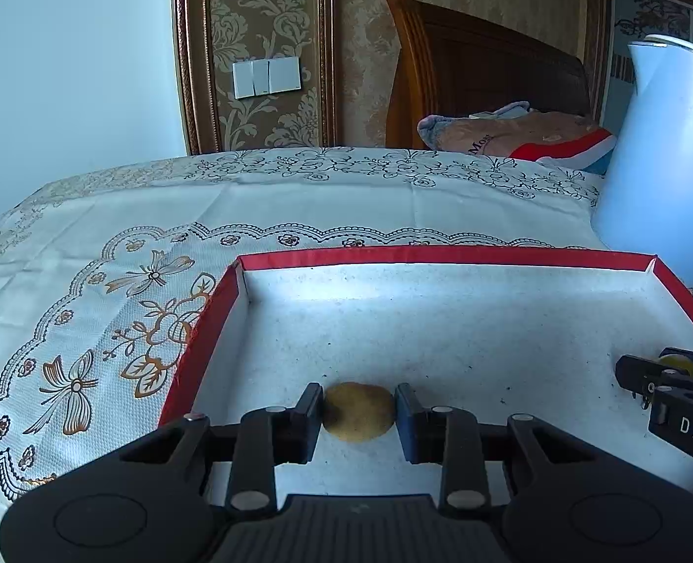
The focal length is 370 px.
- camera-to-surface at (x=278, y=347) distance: 201 millimeters.
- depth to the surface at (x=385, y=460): 145 millimeters.
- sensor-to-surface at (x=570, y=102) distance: 1673 millimeters.
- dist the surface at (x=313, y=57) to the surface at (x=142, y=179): 597 millimeters.
